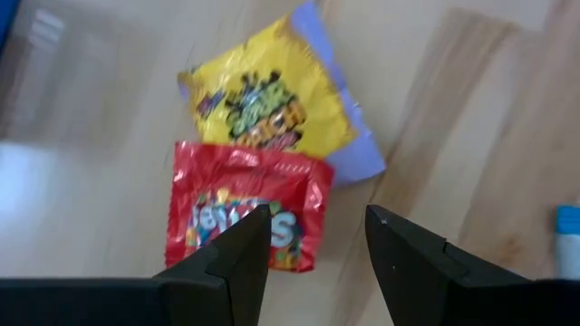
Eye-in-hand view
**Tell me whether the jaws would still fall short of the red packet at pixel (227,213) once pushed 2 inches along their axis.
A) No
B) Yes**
A

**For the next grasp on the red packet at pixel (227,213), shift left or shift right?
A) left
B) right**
A

